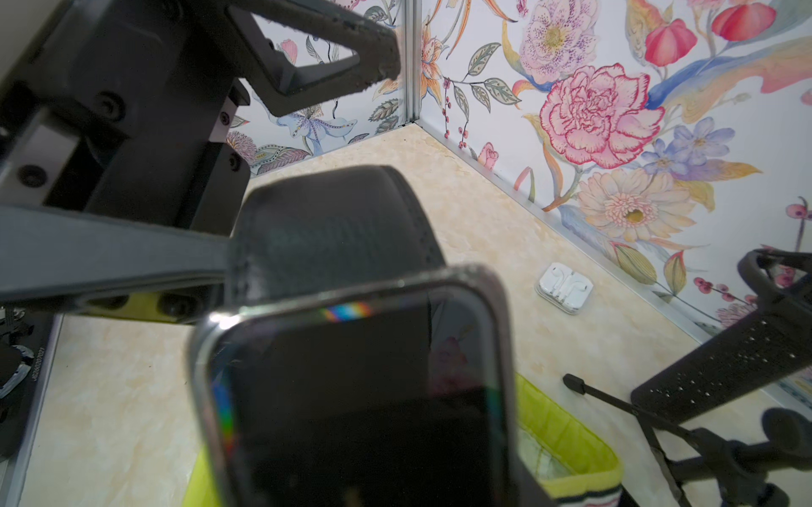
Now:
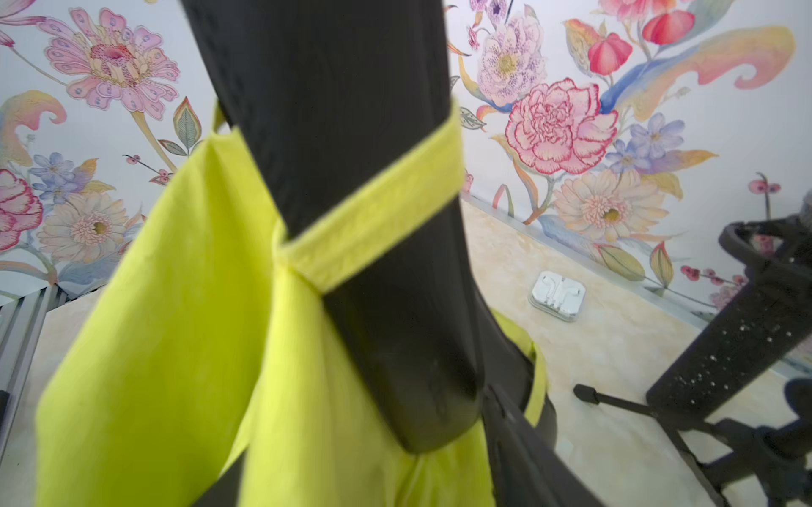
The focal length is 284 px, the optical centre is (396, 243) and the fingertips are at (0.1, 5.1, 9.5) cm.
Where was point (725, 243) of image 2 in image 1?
[743, 270]
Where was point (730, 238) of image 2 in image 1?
[749, 266]
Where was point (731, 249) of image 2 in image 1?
[747, 278]
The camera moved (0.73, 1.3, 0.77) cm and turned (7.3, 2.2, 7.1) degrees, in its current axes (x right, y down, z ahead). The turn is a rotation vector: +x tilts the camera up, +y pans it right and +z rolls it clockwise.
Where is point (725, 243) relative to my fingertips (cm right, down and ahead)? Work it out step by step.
Match in image 1: (743, 270)
Lens distortion: small, but non-square pixels can throw off triangulation
Depth by eye ≈ 20.5 cm
Right of the camera = (x − centre x) × depth ÷ focal length = (725 − 396) × 20.5 ÷ 284 = 23.7 cm
Down from the camera = (y − centre y) × depth ÷ focal length = (243 − 243) × 20.5 ÷ 284 = 0.0 cm
Offset = (right, down, depth) − fingertips = (23.7, 0.0, 20.5) − (0.1, 5.1, 9.5) = (23.6, -5.1, 11.0) cm
Between the fingers? no
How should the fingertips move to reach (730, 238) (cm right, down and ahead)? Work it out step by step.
Match in image 1: (749, 266)
Lens distortion: small, but non-square pixels can throw off triangulation
Depth by eye ≈ 20.3 cm
Right of the camera = (x − centre x) × depth ÷ focal length = (730 − 396) × 20.3 ÷ 284 = 23.9 cm
Down from the camera = (y − centre y) × depth ÷ focal length = (238 − 243) × 20.3 ÷ 284 = -0.4 cm
Offset = (right, down, depth) − fingertips = (23.9, -0.4, 20.3) − (0.1, 5.1, 9.5) = (23.8, -5.5, 10.8) cm
Between the fingers? no
